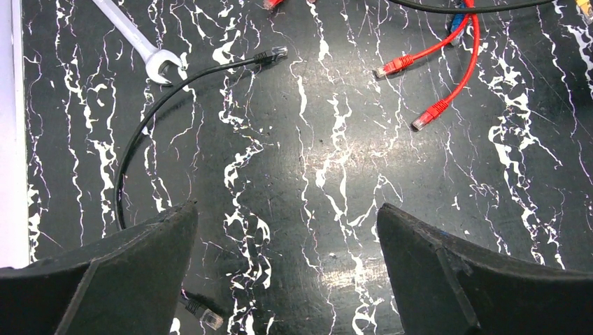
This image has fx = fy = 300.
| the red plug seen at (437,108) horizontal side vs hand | Right. |
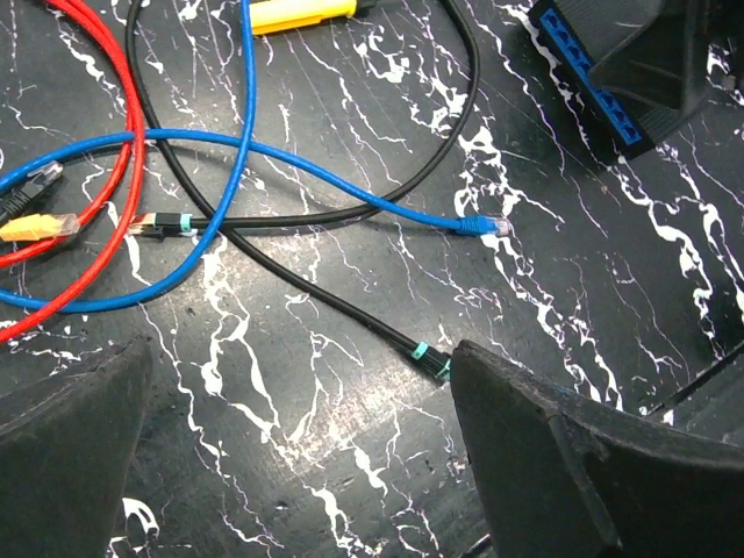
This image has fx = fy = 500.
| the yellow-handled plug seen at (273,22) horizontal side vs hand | Left. |
